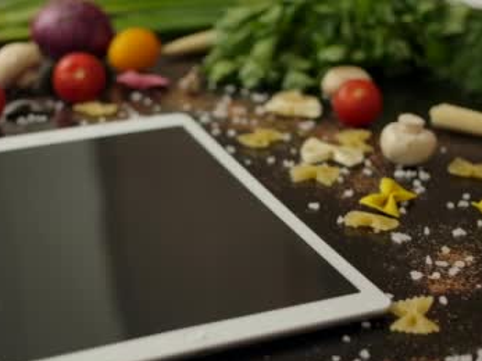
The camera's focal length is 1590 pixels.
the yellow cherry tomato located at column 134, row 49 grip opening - 3.3 cm
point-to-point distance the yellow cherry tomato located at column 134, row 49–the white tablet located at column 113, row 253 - 25.3 cm
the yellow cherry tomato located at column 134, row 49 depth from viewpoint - 98.4 cm
